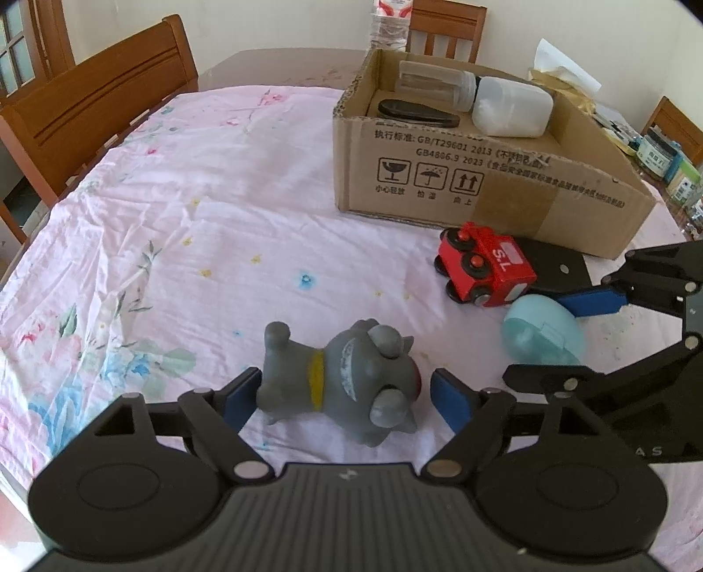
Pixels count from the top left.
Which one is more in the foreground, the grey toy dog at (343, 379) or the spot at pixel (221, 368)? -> the grey toy dog at (343, 379)
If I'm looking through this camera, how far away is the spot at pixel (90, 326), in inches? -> roughly 6.6 inches
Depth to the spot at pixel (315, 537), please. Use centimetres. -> roughly 4.2 centimetres
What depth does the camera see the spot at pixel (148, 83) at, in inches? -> roughly 15.5 inches
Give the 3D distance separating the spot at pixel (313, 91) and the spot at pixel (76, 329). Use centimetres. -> roughly 37.4 centimetres
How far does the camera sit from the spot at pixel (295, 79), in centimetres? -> roughly 41.1 centimetres
